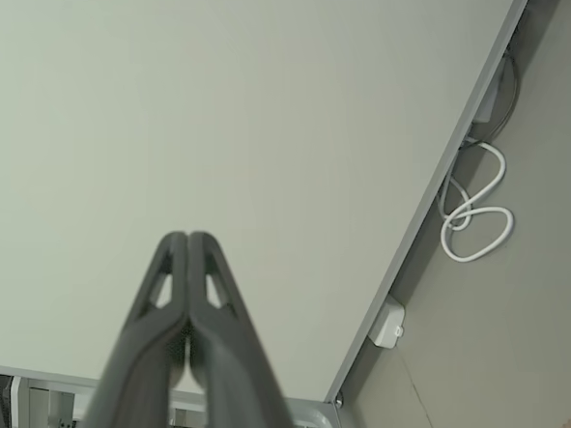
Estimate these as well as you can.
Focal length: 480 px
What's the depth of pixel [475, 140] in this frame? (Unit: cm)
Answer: Somewhere near 86.4 centimetres.
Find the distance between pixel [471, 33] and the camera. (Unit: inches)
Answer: Pixel [471, 33] sits about 28.8 inches away.
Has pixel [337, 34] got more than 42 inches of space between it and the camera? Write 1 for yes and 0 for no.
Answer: 0
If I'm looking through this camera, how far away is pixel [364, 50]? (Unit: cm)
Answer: 71.2 centimetres.
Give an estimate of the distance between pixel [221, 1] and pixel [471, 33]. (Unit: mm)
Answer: ~360 millimetres
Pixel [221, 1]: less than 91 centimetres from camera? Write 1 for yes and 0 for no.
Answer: 1
